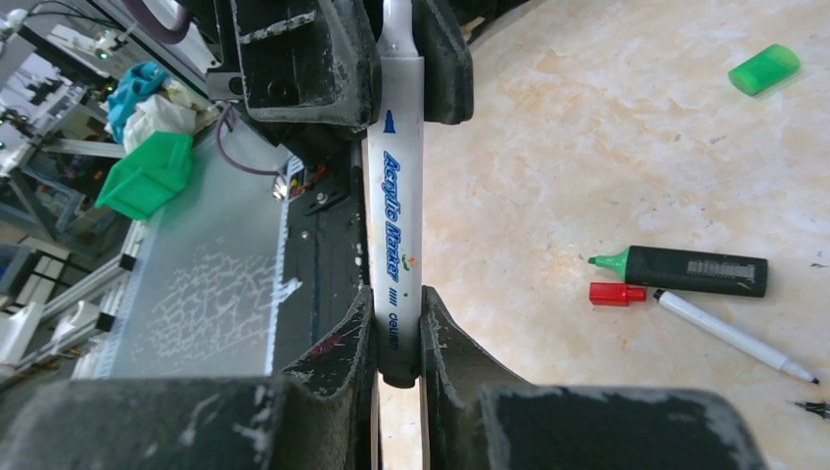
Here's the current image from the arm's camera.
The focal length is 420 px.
Width of the small green plastic cap @ (773, 64) please. Roughly is fine. Say it as you would aloud.
Answer: Twenty-four millimetres
what depth is the smooth white cylindrical pen @ (395, 132) at
Roughly is fine. Say it as you would aloud.
Answer: Ninety-one millimetres
